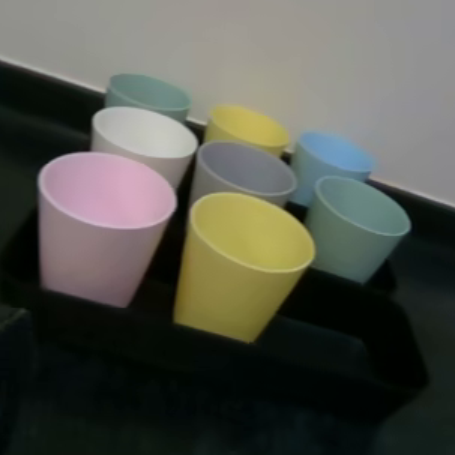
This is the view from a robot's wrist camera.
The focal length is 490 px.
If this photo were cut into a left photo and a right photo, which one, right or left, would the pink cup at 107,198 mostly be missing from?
right
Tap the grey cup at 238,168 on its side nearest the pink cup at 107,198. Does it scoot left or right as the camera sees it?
right
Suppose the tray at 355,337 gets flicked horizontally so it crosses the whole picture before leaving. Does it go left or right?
left
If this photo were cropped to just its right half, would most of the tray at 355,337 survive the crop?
yes
